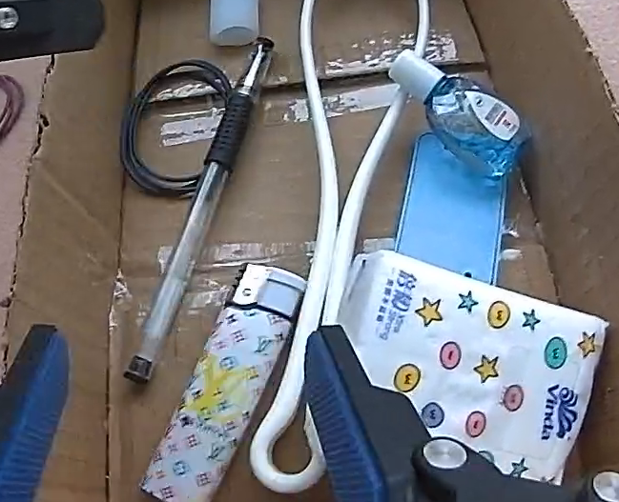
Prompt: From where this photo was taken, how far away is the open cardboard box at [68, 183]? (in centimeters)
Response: 18 cm

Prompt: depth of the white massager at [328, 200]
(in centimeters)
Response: 20 cm

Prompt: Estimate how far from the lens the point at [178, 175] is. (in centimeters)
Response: 22 cm

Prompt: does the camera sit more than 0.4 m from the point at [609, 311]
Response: no

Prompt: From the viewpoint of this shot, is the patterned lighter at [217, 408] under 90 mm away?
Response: no

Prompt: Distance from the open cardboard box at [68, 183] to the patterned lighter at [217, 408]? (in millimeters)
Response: 87 mm

